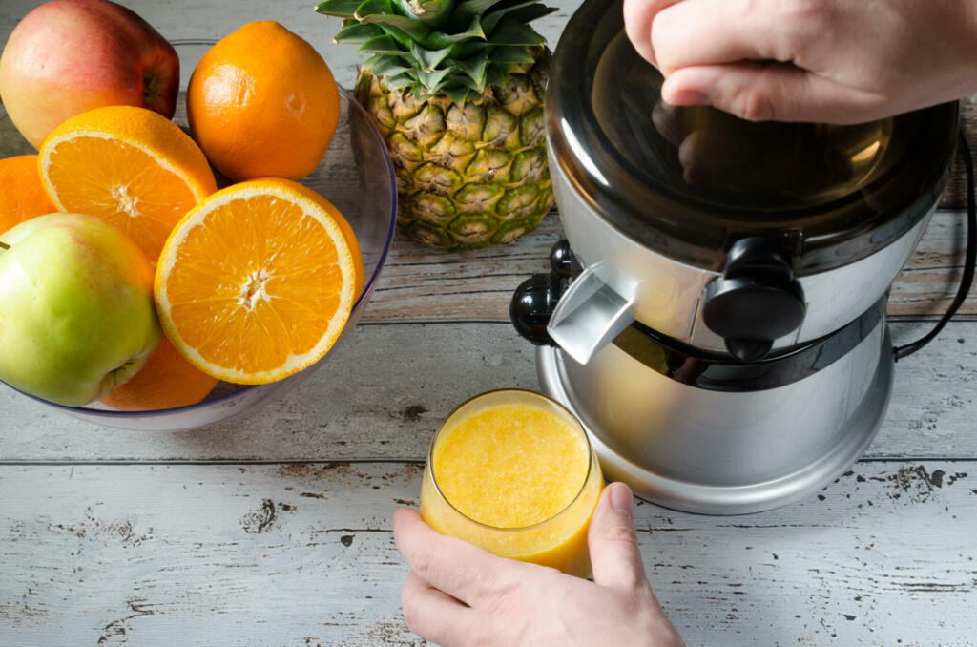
**Question:** Measured side to side, is the orange at (x=258, y=281) larger than 4cm? Answer yes or no.
**Answer:** Yes.

**Question:** How much distance separates the camera from the orange at (x=258, y=281)? Reply in plain English.
**Answer:** 50.5cm or so.

**Question:** What does the glass of orange juice at (x=515, y=479) measure across? Reply in plain English.
**Answer:** Something like 7.5cm.

